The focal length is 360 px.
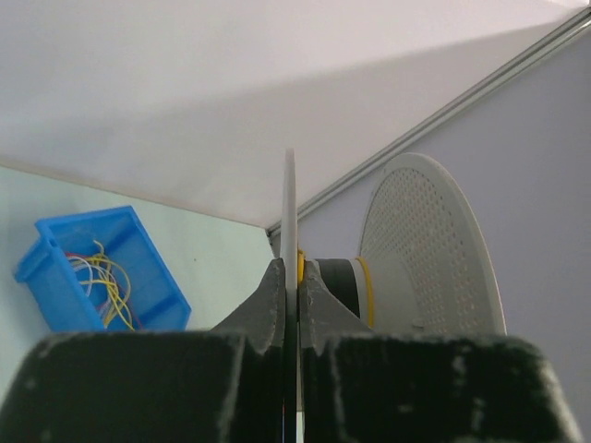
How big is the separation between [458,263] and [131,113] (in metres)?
0.594

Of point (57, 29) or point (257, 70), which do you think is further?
point (257, 70)

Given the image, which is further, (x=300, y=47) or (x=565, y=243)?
(x=565, y=243)

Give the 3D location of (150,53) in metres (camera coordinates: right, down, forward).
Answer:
(-0.212, -0.244, 0.510)

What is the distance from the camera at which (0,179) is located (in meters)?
0.567

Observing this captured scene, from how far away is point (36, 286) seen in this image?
508mm

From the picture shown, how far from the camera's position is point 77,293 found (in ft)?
1.501

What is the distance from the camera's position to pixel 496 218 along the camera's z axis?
0.818 meters

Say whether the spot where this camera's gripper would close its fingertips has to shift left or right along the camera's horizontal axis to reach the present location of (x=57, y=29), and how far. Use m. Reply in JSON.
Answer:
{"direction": "left", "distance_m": 0.297}

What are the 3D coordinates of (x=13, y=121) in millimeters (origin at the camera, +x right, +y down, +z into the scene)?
(-422, -152, 528)

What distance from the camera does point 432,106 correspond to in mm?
888

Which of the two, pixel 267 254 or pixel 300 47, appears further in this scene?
pixel 267 254

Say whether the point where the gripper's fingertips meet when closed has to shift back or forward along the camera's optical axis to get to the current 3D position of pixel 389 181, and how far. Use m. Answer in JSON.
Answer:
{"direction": "forward", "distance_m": 0.063}

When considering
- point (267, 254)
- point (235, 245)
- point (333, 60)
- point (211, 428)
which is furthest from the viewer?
point (267, 254)

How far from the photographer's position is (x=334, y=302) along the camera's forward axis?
0.098 m

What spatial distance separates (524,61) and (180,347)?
1034 mm

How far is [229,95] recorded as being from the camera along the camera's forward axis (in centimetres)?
62.9

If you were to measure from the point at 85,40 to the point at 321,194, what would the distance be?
0.710 metres

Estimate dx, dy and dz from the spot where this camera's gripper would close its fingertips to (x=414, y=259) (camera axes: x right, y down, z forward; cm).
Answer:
(6.0, 0.0, 3.1)

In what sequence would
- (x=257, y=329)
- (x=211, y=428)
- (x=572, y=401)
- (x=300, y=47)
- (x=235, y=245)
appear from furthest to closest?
(x=235, y=245), (x=572, y=401), (x=300, y=47), (x=257, y=329), (x=211, y=428)

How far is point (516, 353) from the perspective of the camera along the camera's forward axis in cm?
3.4

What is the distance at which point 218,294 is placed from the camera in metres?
0.813

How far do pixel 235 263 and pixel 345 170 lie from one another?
15.46 inches

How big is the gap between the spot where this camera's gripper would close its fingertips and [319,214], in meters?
0.945

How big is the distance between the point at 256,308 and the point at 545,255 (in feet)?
2.778

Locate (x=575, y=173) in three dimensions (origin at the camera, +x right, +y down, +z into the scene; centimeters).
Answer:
(57.8, -10.7, 74.5)

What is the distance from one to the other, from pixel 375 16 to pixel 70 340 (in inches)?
26.60
